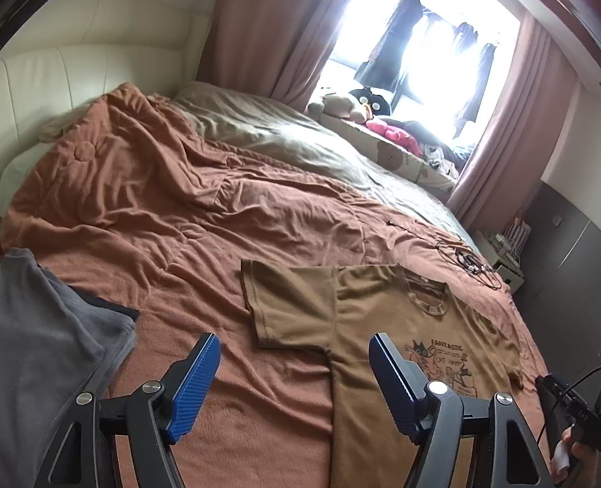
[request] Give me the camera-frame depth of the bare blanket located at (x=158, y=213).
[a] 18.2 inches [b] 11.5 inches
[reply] [a] 18.2 inches
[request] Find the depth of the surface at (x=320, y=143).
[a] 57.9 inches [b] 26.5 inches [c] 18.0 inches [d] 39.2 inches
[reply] [d] 39.2 inches
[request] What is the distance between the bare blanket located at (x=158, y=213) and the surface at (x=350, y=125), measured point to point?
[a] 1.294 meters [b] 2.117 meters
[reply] [a] 1.294 meters
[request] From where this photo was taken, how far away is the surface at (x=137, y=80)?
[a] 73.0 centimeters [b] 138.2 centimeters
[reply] [a] 73.0 centimeters
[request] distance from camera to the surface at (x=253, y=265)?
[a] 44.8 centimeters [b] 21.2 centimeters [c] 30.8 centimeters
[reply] [a] 44.8 centimeters
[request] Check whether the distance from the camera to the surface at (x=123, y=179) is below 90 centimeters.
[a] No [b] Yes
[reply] [b] Yes
